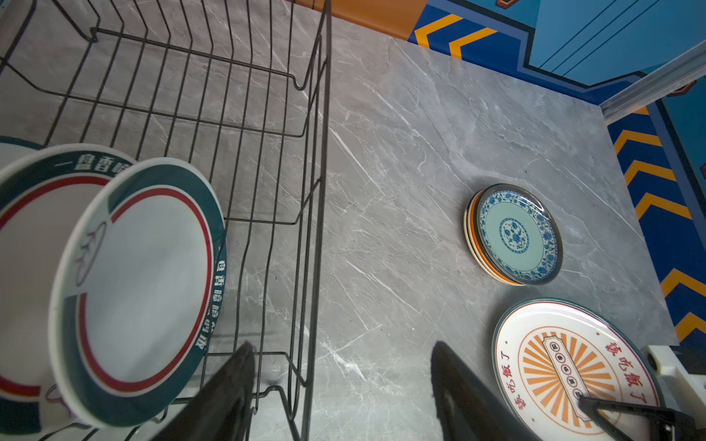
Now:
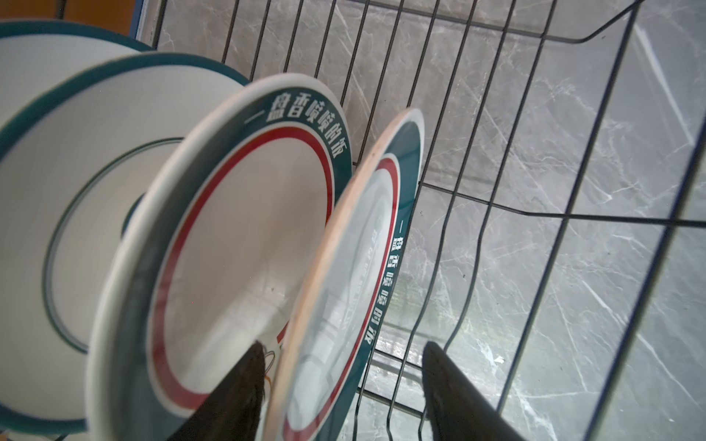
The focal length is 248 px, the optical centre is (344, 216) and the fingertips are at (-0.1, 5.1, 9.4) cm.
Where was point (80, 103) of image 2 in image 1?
out of view
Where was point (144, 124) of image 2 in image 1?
out of view
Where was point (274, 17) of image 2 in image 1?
[99, 124]
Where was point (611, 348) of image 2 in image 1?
[372, 296]
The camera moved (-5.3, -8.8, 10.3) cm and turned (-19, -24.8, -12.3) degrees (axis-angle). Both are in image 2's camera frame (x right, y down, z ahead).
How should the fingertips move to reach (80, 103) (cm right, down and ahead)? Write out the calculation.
In image 1: out of view, so can't triangulate
Estimated depth ≈ 8.2 cm
Right of the camera ≈ -8.7 cm
Down from the camera ≈ -3.5 cm
Offset = (right, down, depth) − fingertips = (-8.7, -3.5, 8.2) − (-0.1, 5.1, 9.4) = (-8.6, -8.6, -1.2) cm
Between the fingers? no
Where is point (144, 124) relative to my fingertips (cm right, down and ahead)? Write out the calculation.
In image 1: out of view, so can't triangulate
Estimated depth ≈ 10.6 cm
Right of the camera ≈ -8.5 cm
Down from the camera ≈ -3.7 cm
Offset = (right, down, depth) − fingertips = (-8.5, -3.7, 10.6) − (-0.1, 5.1, 9.4) = (-8.4, -8.8, 1.2) cm
Between the fingers? no
